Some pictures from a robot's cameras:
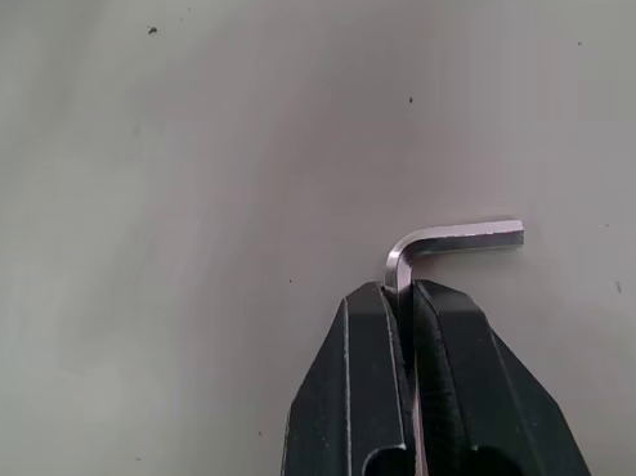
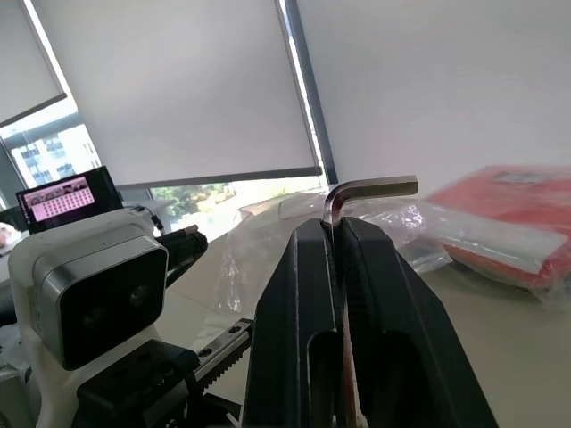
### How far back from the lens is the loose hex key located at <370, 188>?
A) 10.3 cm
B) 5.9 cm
A

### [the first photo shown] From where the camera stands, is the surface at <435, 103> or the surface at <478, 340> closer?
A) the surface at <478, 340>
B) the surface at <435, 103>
A

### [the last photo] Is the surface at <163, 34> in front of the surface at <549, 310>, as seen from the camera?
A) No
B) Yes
A

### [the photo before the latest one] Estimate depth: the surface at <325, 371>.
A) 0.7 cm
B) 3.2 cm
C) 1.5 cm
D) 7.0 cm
D

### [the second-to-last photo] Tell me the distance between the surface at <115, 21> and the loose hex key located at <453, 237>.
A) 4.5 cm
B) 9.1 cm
B

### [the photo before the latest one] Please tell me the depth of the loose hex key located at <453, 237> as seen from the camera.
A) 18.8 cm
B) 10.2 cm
B

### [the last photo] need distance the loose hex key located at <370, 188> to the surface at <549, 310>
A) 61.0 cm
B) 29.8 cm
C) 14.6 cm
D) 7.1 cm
B

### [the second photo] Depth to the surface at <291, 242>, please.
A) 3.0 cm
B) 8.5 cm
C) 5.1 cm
B

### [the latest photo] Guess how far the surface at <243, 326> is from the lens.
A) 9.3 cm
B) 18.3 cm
B

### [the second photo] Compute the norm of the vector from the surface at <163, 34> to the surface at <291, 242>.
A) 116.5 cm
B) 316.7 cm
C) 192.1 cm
A

